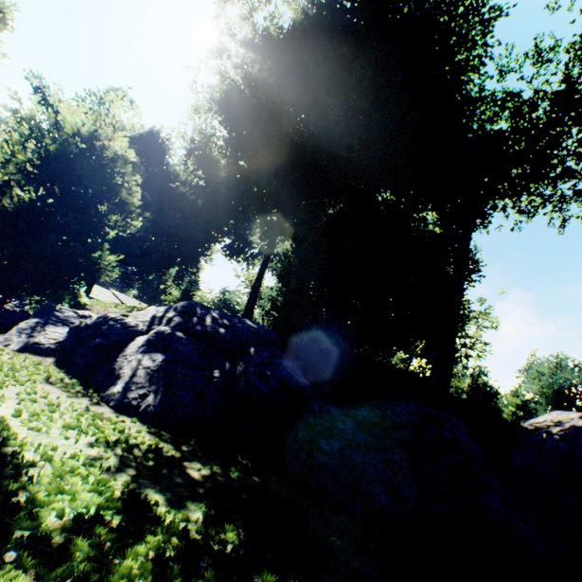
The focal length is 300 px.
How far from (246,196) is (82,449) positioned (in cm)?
2150

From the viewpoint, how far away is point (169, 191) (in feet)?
117

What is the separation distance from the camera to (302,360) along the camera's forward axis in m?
9.03

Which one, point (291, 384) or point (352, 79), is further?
point (352, 79)

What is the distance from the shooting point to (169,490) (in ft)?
12.3

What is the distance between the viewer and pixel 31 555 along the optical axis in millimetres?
2033

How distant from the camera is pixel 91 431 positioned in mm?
4627

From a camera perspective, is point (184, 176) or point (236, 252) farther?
point (184, 176)

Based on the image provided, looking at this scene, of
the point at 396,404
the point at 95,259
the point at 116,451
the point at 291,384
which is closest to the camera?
the point at 116,451

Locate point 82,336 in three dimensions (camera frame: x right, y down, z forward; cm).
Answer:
(-580, 126, 840)

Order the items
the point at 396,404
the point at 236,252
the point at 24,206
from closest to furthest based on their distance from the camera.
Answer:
the point at 24,206 → the point at 396,404 → the point at 236,252

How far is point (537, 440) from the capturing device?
8.70m

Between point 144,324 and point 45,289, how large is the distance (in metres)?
4.37

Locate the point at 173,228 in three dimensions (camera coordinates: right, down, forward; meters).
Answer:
(-15.54, -8.29, 39.78)

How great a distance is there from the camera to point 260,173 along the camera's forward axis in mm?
25690

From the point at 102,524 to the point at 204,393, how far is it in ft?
13.7

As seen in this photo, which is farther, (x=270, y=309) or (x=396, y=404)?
(x=270, y=309)

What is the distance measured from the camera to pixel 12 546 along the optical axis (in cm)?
207

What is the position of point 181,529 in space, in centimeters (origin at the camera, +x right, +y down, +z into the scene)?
(-110, 237, 304)

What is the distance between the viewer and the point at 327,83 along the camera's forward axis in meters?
18.0

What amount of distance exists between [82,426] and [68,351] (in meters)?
4.68

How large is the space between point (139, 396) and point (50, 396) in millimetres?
1476

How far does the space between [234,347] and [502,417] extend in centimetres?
931
